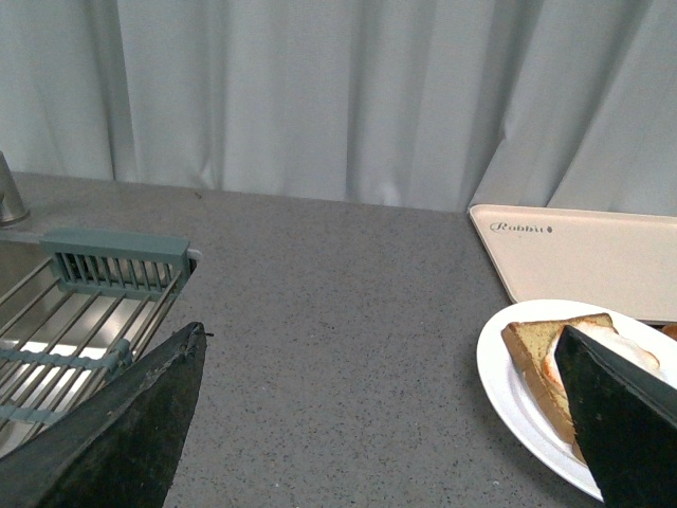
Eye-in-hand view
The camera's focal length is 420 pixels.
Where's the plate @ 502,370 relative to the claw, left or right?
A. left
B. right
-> B. right
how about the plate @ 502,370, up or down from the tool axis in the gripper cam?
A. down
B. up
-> A. down
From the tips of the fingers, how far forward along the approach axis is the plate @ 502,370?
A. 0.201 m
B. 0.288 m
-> A. 0.201 m
